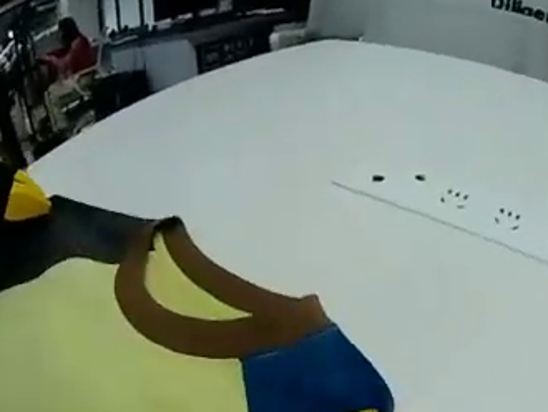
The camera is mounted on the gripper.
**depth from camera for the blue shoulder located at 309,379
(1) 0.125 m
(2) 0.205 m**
(1)

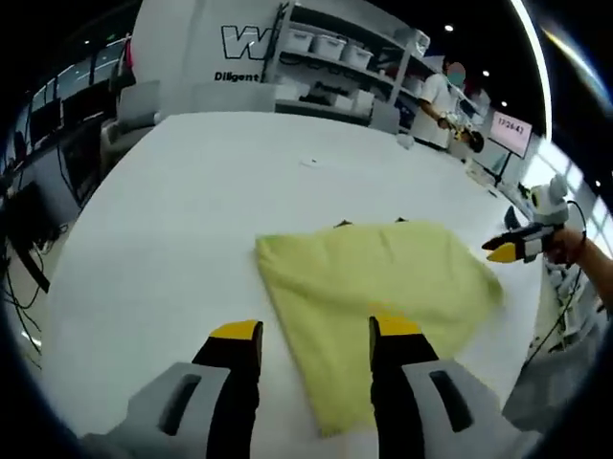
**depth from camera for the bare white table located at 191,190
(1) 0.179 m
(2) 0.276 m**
(2)

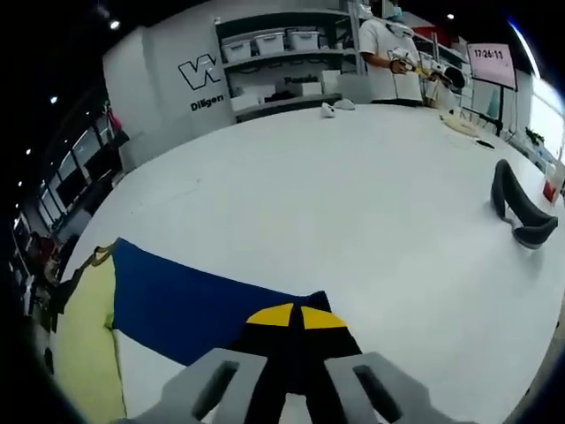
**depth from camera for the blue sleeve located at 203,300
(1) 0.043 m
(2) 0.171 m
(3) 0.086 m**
(2)

